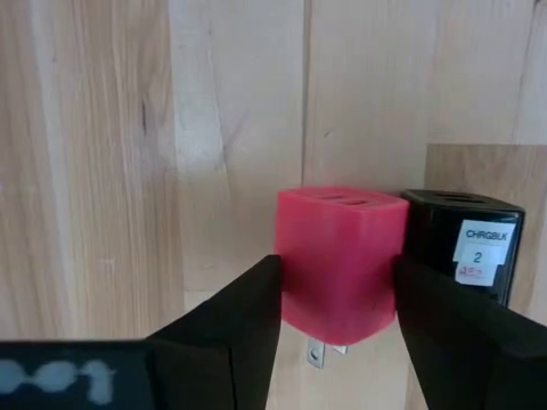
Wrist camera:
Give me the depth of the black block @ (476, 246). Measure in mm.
Around 89 mm
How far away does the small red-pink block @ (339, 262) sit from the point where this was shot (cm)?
Around 9 cm
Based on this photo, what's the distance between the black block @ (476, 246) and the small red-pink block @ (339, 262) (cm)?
Around 4 cm
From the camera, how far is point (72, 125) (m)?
Around 0.13 m
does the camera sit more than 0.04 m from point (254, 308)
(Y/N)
Y
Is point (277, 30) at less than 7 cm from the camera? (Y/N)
N
